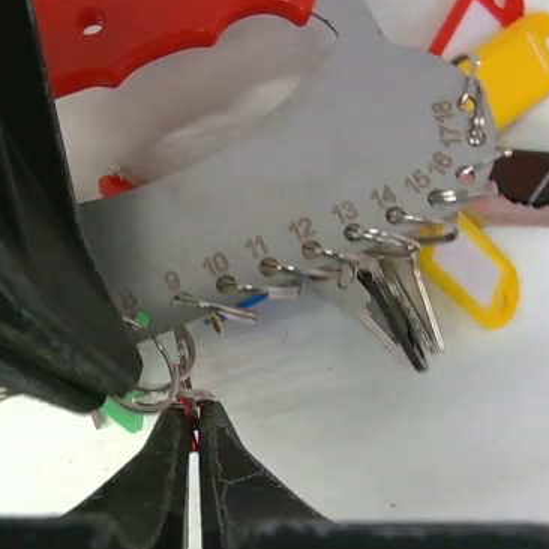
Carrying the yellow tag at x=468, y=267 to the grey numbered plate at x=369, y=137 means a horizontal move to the left in the frame.
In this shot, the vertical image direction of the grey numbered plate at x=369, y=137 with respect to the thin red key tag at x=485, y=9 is down.
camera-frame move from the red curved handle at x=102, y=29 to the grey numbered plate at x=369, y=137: 58 millimetres to the right, 24 millimetres down and 1 millimetre back
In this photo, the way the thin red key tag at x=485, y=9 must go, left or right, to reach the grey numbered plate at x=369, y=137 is left.
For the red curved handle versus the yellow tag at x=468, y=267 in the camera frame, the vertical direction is up.
